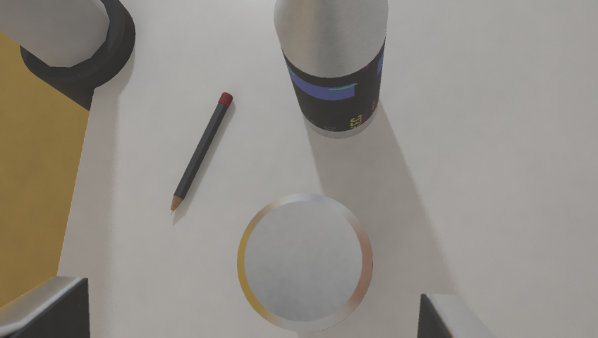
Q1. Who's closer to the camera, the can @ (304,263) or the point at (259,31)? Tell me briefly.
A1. The can @ (304,263) is nearer the lens.

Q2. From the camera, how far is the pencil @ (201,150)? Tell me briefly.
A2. The pencil @ (201,150) sits about 321 millimeters away.

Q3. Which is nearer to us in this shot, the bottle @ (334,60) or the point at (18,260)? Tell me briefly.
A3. The bottle @ (334,60) is closest.

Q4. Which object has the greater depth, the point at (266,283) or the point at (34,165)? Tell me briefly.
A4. The point at (34,165), I'd say.

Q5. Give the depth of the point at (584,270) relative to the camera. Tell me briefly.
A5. Roughly 276 millimeters.

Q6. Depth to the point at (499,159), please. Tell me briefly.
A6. Its depth is about 301 millimeters.

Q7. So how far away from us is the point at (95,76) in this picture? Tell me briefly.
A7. 345 millimeters.

